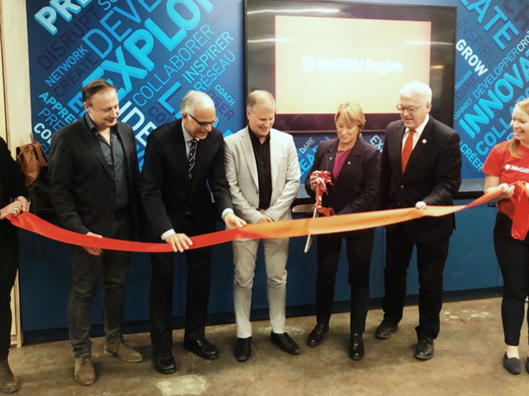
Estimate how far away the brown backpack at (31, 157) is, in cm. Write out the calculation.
Endpoints: (31, 133), (28, 188)
True size ≈ 32.2 cm
Size in the image = √((31 - 28)² + (188 - 133)²) = 55 px
Focal length ≈ 510 px
Distance from the camera = focal length × true size / size in the image = 510 × 32.2 / 55 = 298.6 cm
